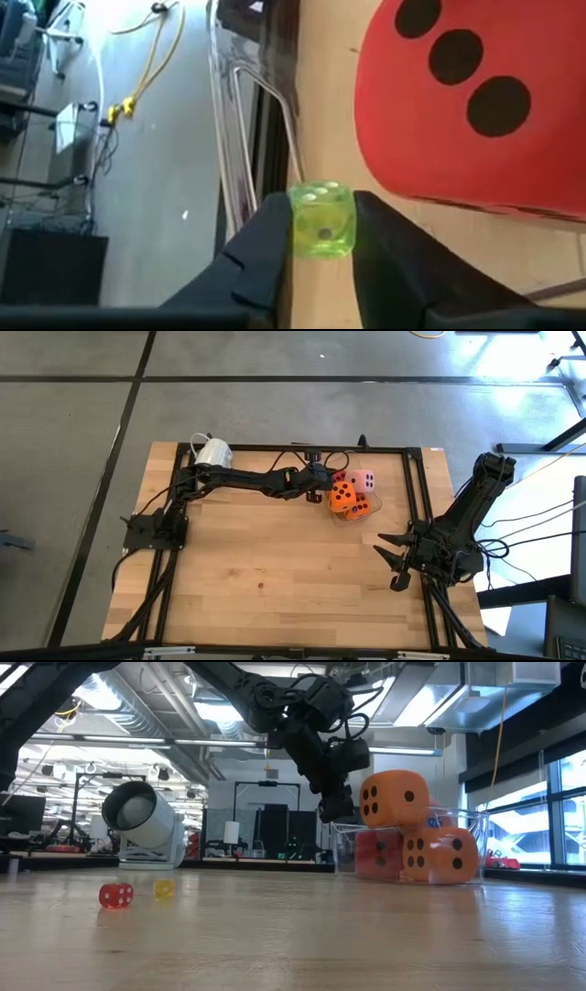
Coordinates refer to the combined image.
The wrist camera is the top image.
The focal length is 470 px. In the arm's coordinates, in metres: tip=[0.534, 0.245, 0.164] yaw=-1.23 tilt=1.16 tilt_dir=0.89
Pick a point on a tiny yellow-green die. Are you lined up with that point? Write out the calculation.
Tiny yellow-green die: pixel (322, 219)
Going straight down, the gripper lands at: (555, 296)
Error right in the picture ≈ 0.008 m (measured in the arm's xy plane; from this camera angle, the point appears left of the landing spot)
Error up in the picture ≈ -0.006 m (measured in the arm's xy plane; from this camera angle, the point appears above the landing spot)
Picture right, in the arm's axes = (cos(yaw), sin(yaw)) = (cos(-1.23), sin(-1.23)) = (0.334, -0.942)
Picture up, in the arm's axes = (-sin(yaw), cos(yaw)) = (0.942, 0.334)
Move = error right × picture right + error up × picture up = 0.008 × (0.334, -0.942) + (-0.006) × (0.942, 0.334) = (-0.003, -0.010) m
Target = tip + move = (0.534, 0.245) + (-0.003, -0.010) = (0.531, 0.235) m
Length of the move = √((-0.003)² + (-0.010)²) = 0.010 m
Lined up (within 0.02 m)? 0.010 < 0.02, so yes
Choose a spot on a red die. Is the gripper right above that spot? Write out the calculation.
Red die: pixel (524, 84)
Going straight down, the gripper lands at: (555, 296)
Error right in the picture ≈ 0.041 m (measured in the arm's xy plane; from this camera angle, the point appears left of the landing spot)
Error up in the picture ≈ 0.034 m
Picture right, in the arm's axes = (cos(yaw), sin(yaw)) = (cos(-1.23), sin(-1.23)) = (0.334, -0.942)
Picture up, in the arm's axes = (-sin(yaw), cos(yaw)) = (0.942, 0.334)
Move = error right × picture right + error up × picture up = 0.041 × (0.334, -0.942) + 0.034 × (0.942, 0.334) = (0.046, -0.027) m
Target = tip + move = (0.534, 0.245) + (0.046, -0.027) = (0.580, 0.218) m
Length of the move = √(0.046² + (-0.027)²) = 0.053 m
Lined up (within 0.02 m)? 0.053 ≥ 0.02, so no
